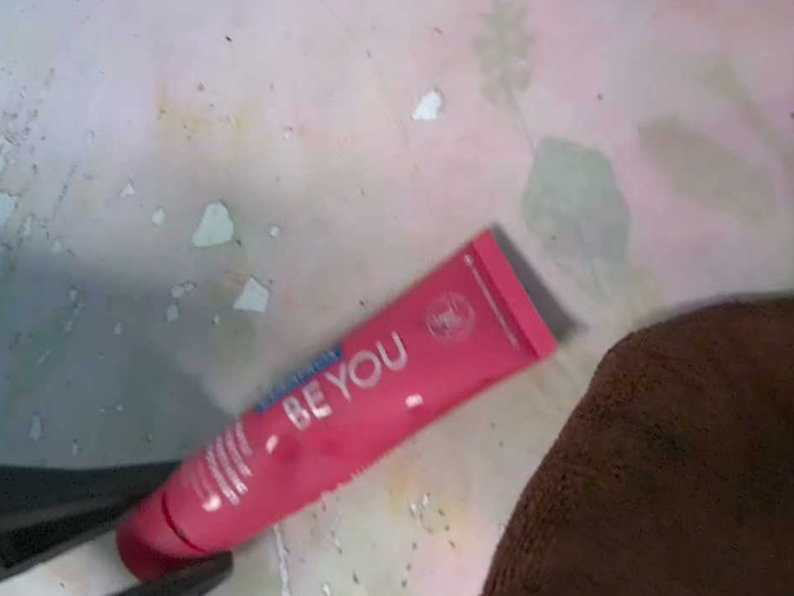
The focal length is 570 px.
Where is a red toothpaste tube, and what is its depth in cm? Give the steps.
Location: (461, 331)
Edges: (117, 543), (524, 288)
Span in pixels = √((524 - 117)² + (543 - 288)²) = 480 px
True span ≈ 15.4 cm
Depth = focal length × true span / span in pixels = 570 × 15.4 / 480 = 18.3 cm
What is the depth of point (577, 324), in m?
0.177
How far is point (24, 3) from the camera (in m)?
0.294
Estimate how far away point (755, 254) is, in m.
0.160
